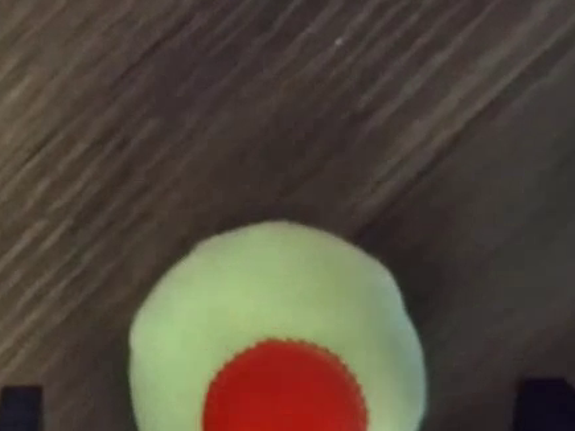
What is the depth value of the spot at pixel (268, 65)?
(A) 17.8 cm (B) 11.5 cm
A

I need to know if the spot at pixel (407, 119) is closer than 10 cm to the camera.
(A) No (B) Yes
A

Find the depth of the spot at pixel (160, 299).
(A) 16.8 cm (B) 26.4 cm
A

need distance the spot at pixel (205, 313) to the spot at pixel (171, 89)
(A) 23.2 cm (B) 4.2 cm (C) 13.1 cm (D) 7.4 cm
B

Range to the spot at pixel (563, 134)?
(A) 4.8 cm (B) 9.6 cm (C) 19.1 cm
C

